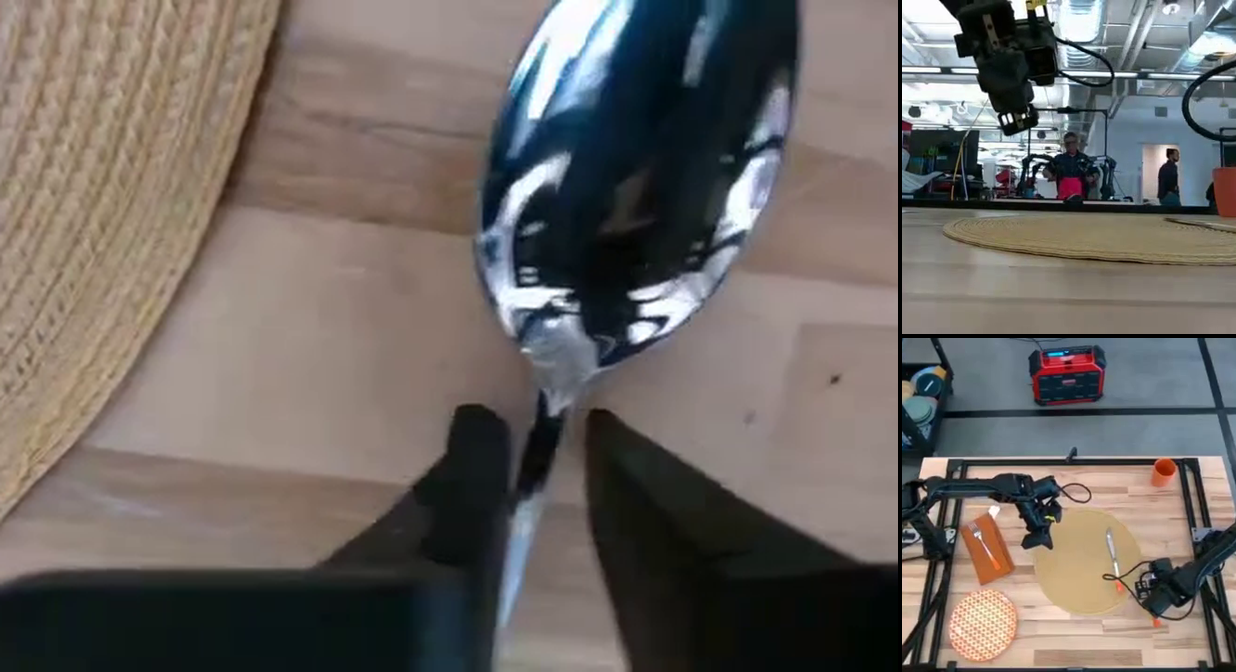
Q1. What is the depth separation between the steel spoon at [641, 169] and the point at [107, 281], the farther of the two in m? No need to be exact. Answer in JSON.
A1. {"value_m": 0.02}

Q2. Please report the distance between the lens and the point at [309, 150]. (Unit: m) No need to be exact. Answer in JSON.
A2. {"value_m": 0.09}

Q3. depth from camera for the point at [78, 428]
(Unit: m) No need to be exact. Answer in JSON.
A3. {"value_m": 0.11}

Q4. is the point at [616, 144] closer than 0.04 meters to the camera
Answer in JSON.
A4. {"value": false}

Q5. More than 0.2 meters between the camera and the point at [482, 69]? Answer in JSON.
A5. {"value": false}

